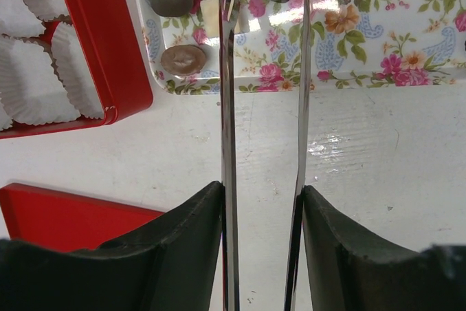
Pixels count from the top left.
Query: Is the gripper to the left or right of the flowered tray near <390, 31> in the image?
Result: Left
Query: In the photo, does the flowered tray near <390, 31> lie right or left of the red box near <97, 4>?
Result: Right
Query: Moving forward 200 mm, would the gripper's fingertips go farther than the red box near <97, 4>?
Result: Yes
